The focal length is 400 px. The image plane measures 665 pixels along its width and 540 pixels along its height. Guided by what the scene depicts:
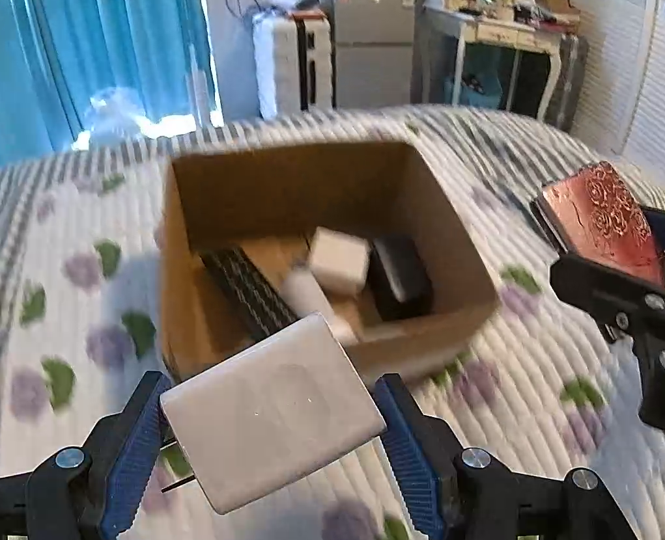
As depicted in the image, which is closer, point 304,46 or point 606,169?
point 606,169

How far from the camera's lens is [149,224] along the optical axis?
391 mm

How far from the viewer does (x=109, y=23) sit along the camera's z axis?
1518 millimetres

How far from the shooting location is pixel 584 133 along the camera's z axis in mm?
2076

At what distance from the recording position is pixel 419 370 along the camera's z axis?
0.999 feet

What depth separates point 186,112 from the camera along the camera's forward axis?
79.83 inches

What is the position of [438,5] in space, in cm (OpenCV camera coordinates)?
(60.1, -135.9, 170.6)

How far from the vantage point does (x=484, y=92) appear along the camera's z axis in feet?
6.41

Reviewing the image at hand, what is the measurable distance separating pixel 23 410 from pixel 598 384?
471mm

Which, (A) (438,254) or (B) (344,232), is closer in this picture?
(A) (438,254)

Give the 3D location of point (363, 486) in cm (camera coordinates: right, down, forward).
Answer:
(2.8, 16.1, 26.9)

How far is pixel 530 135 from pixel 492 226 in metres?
0.28

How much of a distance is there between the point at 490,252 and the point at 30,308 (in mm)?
460

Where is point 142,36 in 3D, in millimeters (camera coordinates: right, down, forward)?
(-923, -1219, 1630)

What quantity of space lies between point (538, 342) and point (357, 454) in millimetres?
191

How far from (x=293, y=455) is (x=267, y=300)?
228mm

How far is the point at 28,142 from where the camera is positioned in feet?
4.55

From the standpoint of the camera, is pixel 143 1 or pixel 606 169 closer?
pixel 606 169

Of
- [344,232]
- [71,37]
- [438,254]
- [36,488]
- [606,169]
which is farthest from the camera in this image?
[71,37]

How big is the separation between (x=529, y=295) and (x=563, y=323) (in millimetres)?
48

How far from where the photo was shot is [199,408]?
0.10m

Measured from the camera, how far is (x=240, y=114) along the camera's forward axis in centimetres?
208.5

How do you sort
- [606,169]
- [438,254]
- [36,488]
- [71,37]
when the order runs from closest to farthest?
[36,488], [606,169], [438,254], [71,37]
